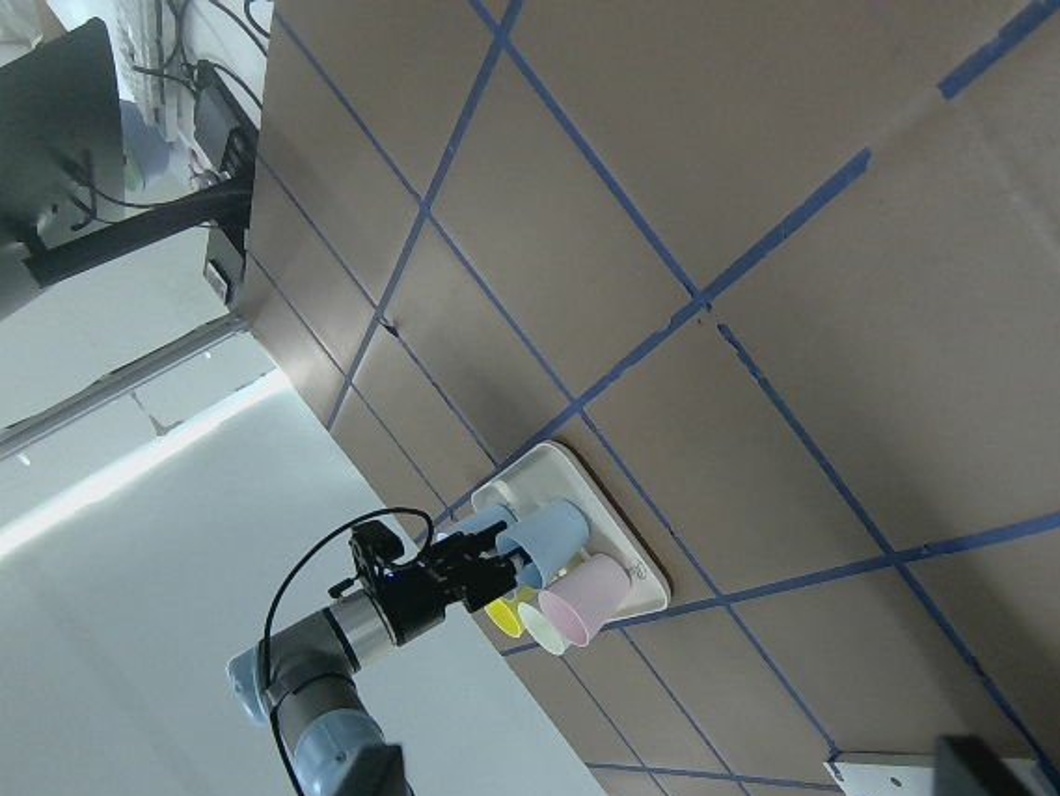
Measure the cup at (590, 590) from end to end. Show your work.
True size ≈ 9.6 cm
Edge pixels: (556, 626), (617, 564)
Size in the image = √((617 - 556)² + (626 - 564)²) = 87 px
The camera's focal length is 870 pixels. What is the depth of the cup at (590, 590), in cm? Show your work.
Distance from the camera = focal length · true size / size in the image = 870 · 9.6 / 87 = 96.0 cm
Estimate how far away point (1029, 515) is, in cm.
53.6
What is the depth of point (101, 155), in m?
1.121
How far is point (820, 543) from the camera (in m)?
0.697
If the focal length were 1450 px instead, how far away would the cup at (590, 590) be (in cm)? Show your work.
Distance from the camera = focal length · true size / size in the image = 1450 · 9.6 / 87 = 160.0 cm
